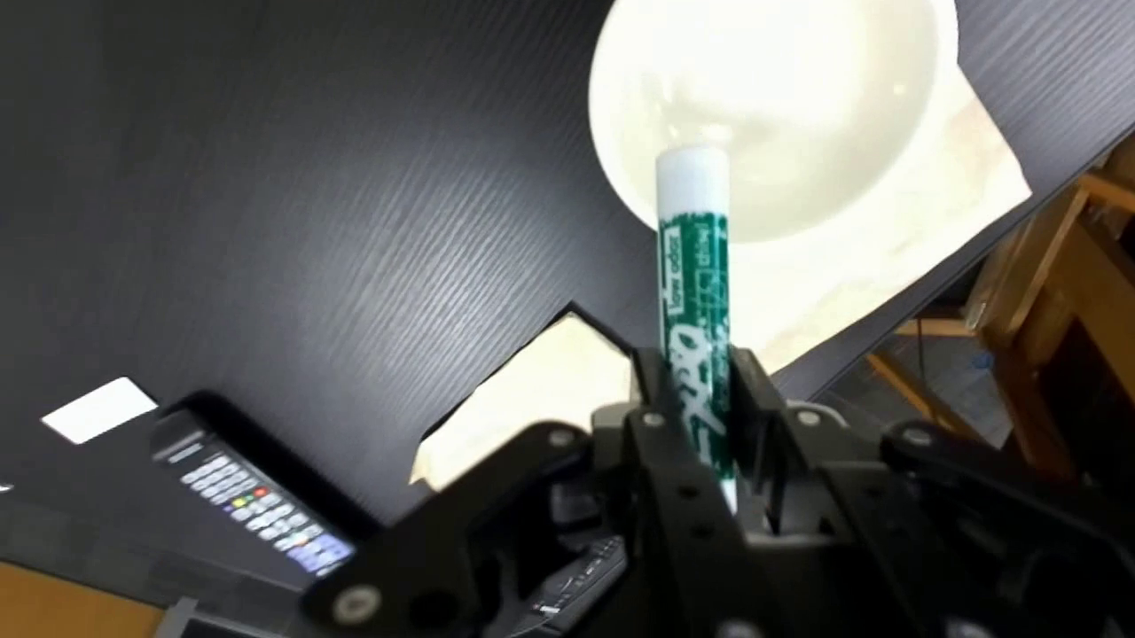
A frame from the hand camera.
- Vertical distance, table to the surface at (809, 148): 1.5 cm
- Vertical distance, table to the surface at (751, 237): 4.1 cm
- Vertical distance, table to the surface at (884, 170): 4.0 cm
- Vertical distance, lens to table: 29.6 cm
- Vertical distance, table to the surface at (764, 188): 2.3 cm
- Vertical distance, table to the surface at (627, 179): 5.3 cm
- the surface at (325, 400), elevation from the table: 0.0 cm
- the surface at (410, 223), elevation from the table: 0.0 cm
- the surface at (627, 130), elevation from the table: 3.6 cm
